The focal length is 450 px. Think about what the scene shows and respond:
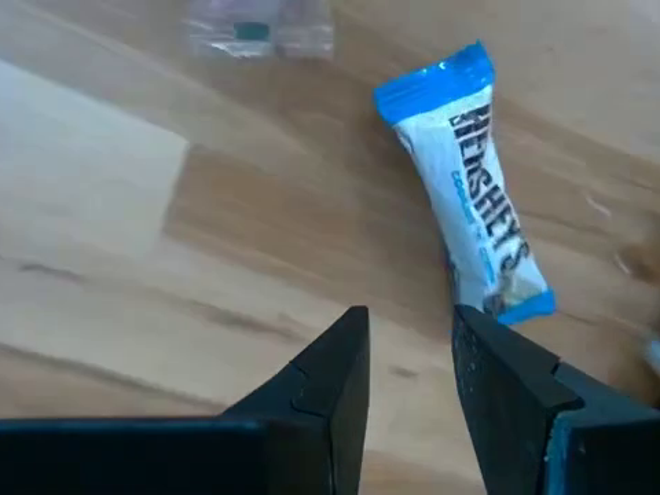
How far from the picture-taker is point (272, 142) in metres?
0.136

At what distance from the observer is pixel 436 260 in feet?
0.489

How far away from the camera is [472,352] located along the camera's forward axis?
8.6cm

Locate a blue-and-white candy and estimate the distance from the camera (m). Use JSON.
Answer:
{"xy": [483, 206], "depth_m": 0.130}

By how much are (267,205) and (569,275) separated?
107 millimetres

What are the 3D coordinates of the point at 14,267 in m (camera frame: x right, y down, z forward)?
(-0.100, 0.006, 0.151)

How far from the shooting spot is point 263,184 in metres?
0.141

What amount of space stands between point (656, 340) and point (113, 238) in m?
0.198

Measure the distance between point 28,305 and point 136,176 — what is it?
0.060 meters

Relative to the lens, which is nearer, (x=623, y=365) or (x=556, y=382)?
(x=556, y=382)

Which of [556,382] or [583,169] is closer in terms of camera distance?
[556,382]

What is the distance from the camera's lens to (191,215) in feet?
0.474

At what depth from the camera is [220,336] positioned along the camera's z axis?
16.0cm

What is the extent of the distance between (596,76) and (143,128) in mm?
136

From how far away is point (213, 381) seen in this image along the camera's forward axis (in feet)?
0.545

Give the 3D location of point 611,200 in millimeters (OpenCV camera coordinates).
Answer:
(95, -16, 140)

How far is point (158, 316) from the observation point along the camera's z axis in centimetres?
15.7

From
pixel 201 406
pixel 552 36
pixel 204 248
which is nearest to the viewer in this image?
pixel 552 36
